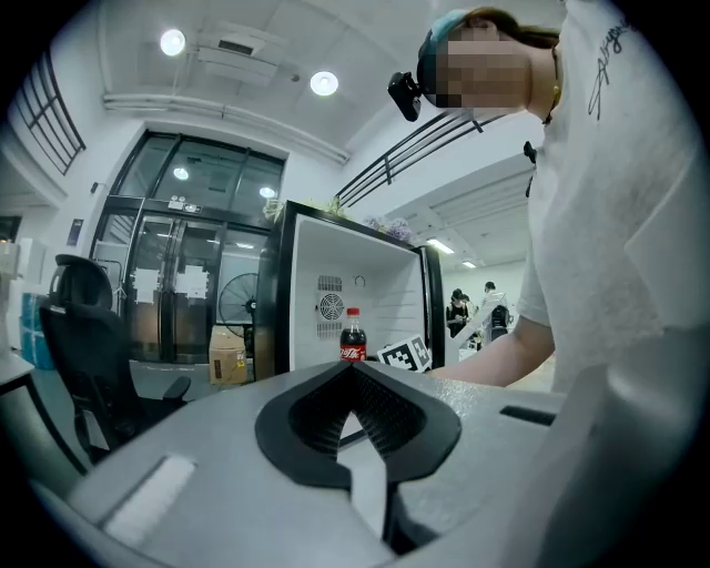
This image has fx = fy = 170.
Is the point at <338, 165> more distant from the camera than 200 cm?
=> yes
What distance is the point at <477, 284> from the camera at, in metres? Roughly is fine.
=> 4.66 m
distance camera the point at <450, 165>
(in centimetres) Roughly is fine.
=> 168 cm
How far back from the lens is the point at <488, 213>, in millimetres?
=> 2346 mm
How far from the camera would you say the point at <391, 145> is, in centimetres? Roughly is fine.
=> 255 cm
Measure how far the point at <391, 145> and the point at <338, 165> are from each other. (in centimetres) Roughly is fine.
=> 175 cm
